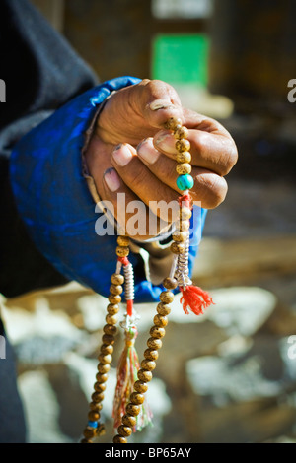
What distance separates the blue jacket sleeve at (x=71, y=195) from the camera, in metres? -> 0.538 metres
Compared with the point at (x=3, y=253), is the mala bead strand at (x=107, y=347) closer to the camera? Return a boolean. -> true
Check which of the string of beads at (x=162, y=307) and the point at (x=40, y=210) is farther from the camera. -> the point at (x=40, y=210)
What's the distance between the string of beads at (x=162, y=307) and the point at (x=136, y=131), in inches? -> 4.8 inches
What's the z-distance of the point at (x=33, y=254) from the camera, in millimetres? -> 622 millimetres
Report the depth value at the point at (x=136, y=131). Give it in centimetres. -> 51.3 centimetres
